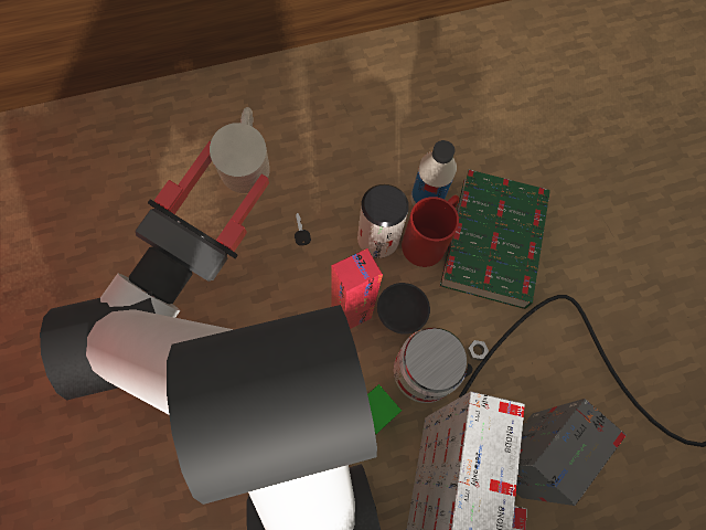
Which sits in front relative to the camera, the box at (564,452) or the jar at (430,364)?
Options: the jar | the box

the box

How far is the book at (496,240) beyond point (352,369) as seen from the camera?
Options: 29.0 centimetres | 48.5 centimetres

48.5 centimetres

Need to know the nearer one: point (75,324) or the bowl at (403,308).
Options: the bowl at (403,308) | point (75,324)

point (75,324)

